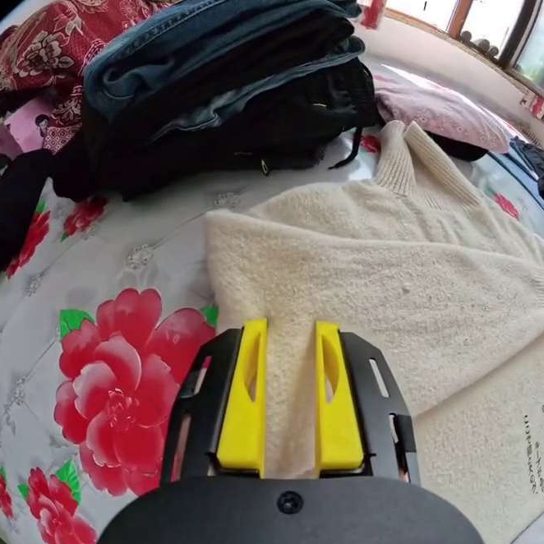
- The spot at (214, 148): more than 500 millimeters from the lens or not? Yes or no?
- no
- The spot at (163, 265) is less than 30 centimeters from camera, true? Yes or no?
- yes
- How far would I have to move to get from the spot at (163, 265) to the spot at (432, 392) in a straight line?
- About 28.3 centimeters apart.
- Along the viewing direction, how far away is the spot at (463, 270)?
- Roughly 19.8 centimeters from the viewpoint.
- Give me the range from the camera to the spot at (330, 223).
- Estimated at 21.5 centimeters.
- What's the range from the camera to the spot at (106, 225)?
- Roughly 26.7 centimeters from the viewpoint.
